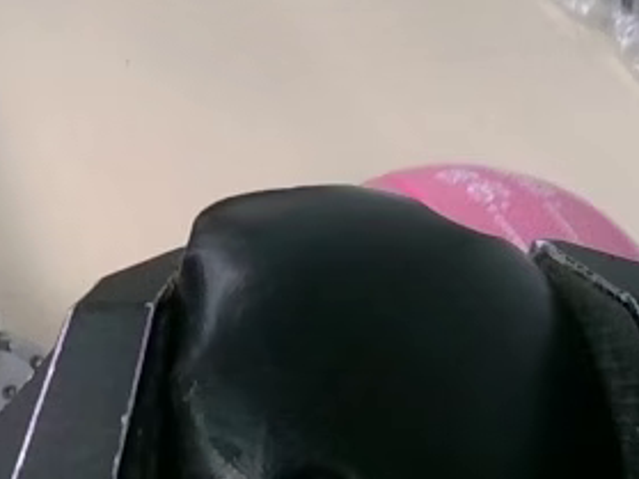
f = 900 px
Operator: What distance separates the surface at (x=413, y=319) from the camera, in centimeters? Format: JSON
Robot: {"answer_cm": 7.4}
Operator: How far is the surface at (x=621, y=81) away from the black handle @ (x=374, y=411), in centimeters? Format: JSON
Robot: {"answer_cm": 71.8}
Operator: How far from the camera would you say the surface at (x=452, y=175) is, in centimeters? Format: JSON
Robot: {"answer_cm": 33.2}
Operator: Give me the depth of the surface at (x=415, y=395). Give it in centimeters. Format: JSON
Robot: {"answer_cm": 7.0}
